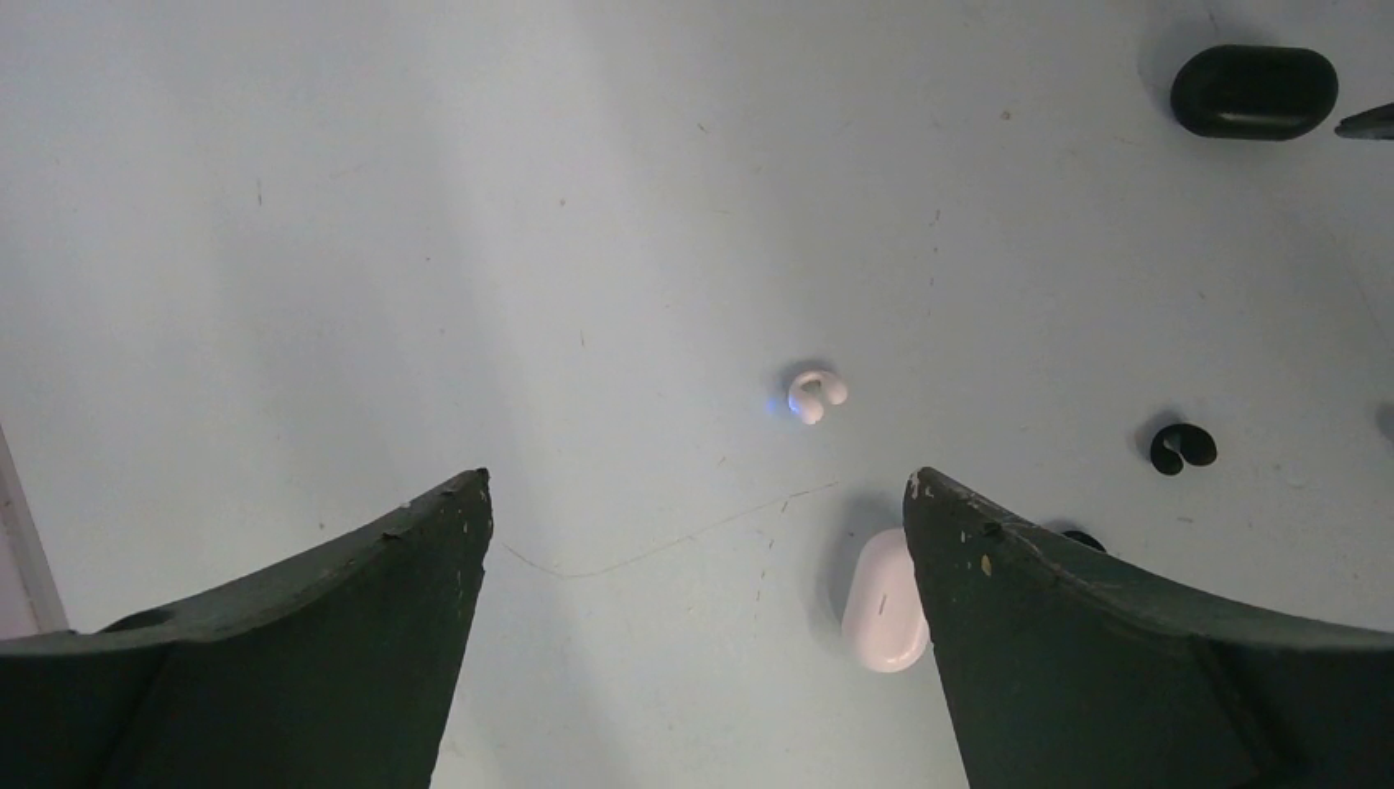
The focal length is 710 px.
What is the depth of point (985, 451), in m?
0.341
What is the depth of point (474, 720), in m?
0.354
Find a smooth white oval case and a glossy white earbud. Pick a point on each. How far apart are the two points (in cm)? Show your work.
Smooth white oval case: at (885, 599), depth ~ 32.2 cm
Glossy white earbud: at (814, 393), depth ~ 34.1 cm
Difference in the image plane ~ 9.8 cm
Depth difference = 34.1 - 32.2 = 1.9 cm
Total distance = sqrt(difference in the image plane**2 + depth difference**2) = sqrt(9.8**2 + 1.9**2) = 10.0 cm
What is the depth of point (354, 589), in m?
0.091
